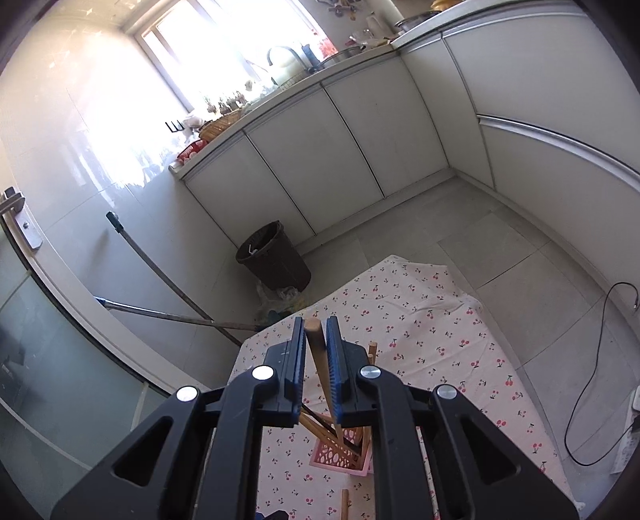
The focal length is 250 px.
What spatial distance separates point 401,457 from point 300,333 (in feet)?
0.24

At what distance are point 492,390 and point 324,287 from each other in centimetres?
86.7

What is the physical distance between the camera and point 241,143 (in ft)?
3.22

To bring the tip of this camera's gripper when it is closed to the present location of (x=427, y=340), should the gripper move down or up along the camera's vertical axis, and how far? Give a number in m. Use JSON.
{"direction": "down", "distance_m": 0.094}

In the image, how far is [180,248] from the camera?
88.3 centimetres

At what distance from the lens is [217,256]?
1092mm

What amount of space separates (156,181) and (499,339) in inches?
53.95

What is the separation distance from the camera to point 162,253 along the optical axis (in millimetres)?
779

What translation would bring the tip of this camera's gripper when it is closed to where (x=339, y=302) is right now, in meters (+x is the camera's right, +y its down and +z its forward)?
(0.054, 0.050, 0.430)

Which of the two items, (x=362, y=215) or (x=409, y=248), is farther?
(x=362, y=215)

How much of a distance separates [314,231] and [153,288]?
2.703 ft

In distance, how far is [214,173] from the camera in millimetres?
1049

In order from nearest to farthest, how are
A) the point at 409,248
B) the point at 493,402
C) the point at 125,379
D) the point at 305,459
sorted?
the point at 493,402
the point at 305,459
the point at 125,379
the point at 409,248

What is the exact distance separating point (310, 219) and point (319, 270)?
26.1cm

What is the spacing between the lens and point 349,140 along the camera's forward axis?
1.00 meters

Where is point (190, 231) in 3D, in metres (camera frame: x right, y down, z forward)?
(-0.555, -0.147, 0.985)

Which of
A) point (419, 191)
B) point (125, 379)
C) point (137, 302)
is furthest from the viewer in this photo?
point (419, 191)

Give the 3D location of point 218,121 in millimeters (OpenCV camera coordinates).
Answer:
(-480, -710, 1002)

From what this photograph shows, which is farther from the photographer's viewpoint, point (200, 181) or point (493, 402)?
point (200, 181)

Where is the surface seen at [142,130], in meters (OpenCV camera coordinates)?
(-0.864, -0.671, 0.866)

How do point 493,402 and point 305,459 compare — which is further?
point 305,459

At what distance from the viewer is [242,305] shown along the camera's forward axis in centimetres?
109.4

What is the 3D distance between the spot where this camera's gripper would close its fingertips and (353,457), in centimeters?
21.2

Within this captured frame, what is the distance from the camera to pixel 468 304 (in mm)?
386

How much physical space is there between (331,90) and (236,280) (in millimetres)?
980

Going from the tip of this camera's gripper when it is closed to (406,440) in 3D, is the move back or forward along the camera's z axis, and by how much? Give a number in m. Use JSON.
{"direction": "back", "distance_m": 0.085}

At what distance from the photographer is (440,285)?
1.602ft
